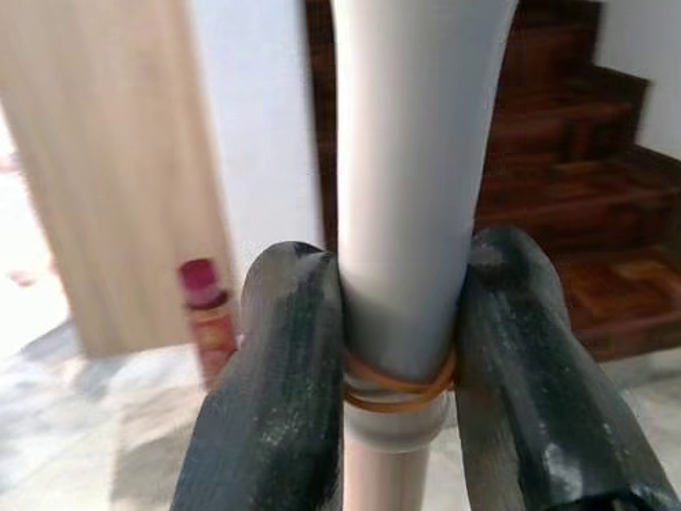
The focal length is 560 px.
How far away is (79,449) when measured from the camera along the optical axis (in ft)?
3.877

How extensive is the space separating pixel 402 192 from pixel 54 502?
1.228 metres

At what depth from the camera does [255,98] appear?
83.7cm

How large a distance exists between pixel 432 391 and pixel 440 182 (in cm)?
3.6

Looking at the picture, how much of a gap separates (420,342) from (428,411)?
17mm

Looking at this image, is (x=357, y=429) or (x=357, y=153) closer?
(x=357, y=153)

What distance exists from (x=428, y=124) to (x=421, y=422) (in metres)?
0.054

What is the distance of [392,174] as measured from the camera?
0.238 ft

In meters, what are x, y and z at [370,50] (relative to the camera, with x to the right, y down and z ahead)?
(0.003, -0.023, 0.064)

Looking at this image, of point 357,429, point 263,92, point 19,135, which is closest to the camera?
point 357,429

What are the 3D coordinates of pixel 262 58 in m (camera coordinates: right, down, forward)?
(-0.114, -0.287, 0.814)

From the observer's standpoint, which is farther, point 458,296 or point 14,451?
point 14,451

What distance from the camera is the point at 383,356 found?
88 millimetres

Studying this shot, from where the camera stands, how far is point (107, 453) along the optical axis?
3.828 ft

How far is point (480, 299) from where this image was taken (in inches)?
3.10

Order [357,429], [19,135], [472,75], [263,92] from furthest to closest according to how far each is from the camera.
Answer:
[19,135]
[263,92]
[357,429]
[472,75]

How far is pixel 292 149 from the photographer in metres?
0.872

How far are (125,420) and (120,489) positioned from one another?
191mm

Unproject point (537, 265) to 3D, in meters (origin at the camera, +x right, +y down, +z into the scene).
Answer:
(0.031, 0.001, 0.087)

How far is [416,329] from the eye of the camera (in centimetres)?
8.5

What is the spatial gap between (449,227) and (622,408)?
0.106ft

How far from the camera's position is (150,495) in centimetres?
107.0
